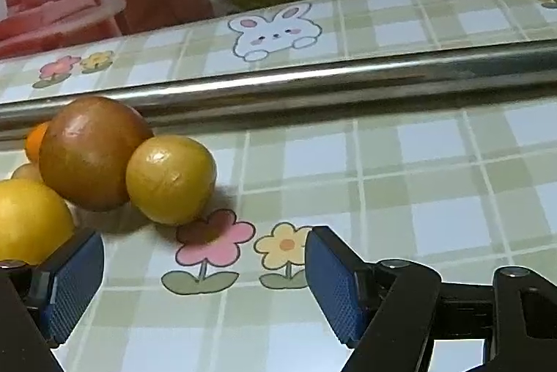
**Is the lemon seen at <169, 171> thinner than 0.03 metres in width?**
No.

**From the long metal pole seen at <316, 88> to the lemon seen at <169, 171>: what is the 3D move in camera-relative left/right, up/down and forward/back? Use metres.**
0.084 metres to the left, 0.044 metres down, 0.051 metres back.

